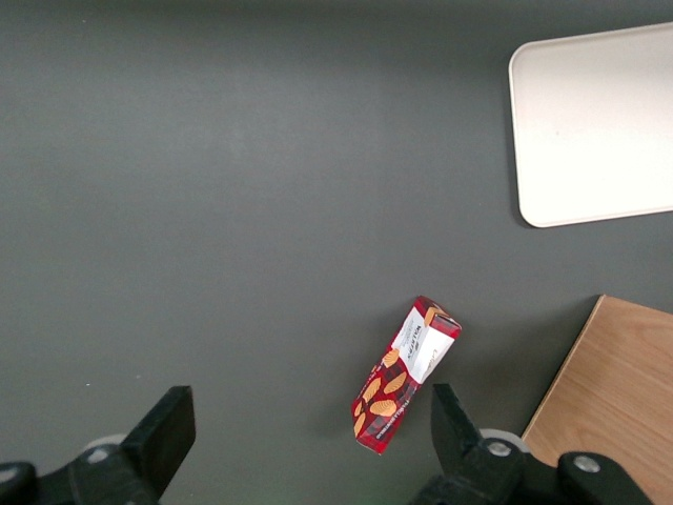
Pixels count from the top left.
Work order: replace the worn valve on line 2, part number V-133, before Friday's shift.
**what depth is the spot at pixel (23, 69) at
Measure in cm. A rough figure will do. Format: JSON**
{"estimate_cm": 60}

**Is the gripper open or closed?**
Open

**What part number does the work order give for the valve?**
V-133

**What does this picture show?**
A small red box with pictures of cookies or crackers lies on a grey surface between two black gripper fingers, with a white tray and a piece of brown wood partly in view on the right.

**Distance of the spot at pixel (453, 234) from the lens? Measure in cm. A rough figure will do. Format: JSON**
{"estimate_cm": 62}

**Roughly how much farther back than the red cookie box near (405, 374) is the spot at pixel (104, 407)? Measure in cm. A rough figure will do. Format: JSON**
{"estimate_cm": 10}

